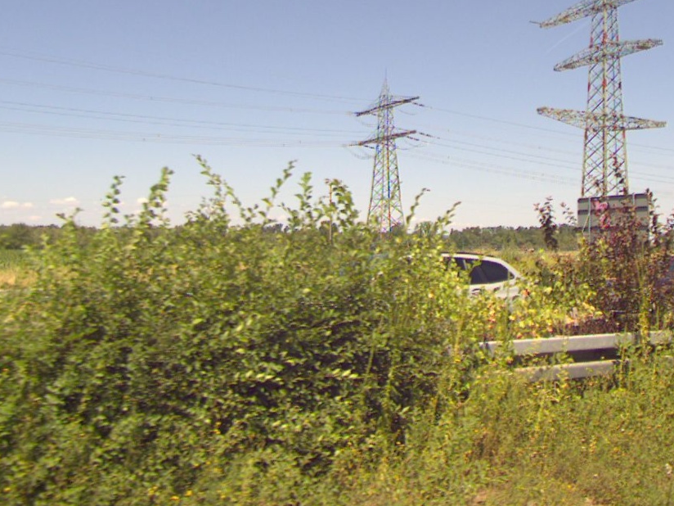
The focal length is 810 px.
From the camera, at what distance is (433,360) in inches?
191

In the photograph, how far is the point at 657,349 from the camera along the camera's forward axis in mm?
5988

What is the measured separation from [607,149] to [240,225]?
10.9ft

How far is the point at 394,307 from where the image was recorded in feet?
16.0

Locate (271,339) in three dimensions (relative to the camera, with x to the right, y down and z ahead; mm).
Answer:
(-362, 455, 4439)

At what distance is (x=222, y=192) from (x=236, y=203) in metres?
0.28

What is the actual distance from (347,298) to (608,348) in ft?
8.28

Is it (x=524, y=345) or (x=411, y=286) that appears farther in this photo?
(x=524, y=345)

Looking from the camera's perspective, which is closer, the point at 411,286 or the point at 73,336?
the point at 73,336

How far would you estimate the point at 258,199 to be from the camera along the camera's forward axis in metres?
4.22

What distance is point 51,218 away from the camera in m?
4.32

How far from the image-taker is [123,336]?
4.26 metres

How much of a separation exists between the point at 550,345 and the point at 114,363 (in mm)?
2825

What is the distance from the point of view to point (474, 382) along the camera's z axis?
536 centimetres

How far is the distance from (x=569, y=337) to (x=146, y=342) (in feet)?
10.6

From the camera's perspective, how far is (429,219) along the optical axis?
199 inches

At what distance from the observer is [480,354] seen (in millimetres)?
5053

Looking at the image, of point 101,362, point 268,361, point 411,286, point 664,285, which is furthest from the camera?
point 664,285

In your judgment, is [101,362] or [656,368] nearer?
[101,362]

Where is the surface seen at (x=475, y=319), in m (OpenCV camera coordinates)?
(0.87, 0.40, 5.07)

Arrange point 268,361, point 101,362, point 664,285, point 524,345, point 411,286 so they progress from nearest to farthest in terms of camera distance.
point 101,362
point 268,361
point 411,286
point 524,345
point 664,285

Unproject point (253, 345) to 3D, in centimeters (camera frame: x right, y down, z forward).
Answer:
(-45, 48, 439)

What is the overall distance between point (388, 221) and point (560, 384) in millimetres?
1613
